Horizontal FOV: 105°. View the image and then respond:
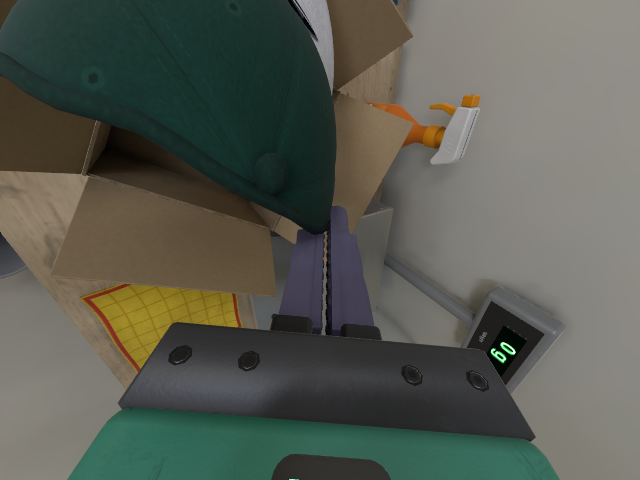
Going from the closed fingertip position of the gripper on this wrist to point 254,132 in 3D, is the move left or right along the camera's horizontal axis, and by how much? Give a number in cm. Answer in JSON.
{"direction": "left", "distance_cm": 2.5}

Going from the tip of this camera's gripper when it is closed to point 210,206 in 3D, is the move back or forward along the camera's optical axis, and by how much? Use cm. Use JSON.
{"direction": "forward", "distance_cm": 14.2}

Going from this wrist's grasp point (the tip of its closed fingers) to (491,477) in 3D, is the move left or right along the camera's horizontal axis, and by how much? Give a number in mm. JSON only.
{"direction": "right", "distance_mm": 24}

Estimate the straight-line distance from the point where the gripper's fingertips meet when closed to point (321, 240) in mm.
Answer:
48

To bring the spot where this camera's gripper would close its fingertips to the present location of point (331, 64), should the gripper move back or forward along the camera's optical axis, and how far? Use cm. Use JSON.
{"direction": "forward", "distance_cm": 2.6}

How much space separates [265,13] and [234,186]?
0.198ft

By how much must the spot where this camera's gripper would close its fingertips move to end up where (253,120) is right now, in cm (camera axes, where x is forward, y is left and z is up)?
(-9.2, 2.5, 2.1)

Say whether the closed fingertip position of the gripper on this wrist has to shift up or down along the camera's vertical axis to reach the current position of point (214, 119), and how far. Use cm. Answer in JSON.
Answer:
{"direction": "up", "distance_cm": 1.8}

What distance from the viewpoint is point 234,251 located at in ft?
0.963

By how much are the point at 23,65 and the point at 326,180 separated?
3.83 inches

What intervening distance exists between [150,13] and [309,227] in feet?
0.262

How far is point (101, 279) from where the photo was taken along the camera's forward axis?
0.638 ft

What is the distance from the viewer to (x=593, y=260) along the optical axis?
330 millimetres

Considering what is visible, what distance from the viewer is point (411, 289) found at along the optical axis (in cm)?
64.3

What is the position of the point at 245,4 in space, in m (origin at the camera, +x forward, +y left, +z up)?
(0.077, 0.023, 0.074)

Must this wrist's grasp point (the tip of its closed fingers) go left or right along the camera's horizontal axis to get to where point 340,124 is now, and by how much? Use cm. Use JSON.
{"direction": "right", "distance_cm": 2.2}

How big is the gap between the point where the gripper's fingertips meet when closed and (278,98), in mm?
93

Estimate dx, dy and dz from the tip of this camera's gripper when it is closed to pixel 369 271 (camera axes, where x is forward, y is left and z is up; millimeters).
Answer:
(419, -114, -92)

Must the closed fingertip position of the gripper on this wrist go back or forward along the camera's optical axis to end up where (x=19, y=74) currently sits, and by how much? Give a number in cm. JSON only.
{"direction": "back", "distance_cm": 10.9}

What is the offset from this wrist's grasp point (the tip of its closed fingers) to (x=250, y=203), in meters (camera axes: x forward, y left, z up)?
(0.261, 0.126, 0.048)
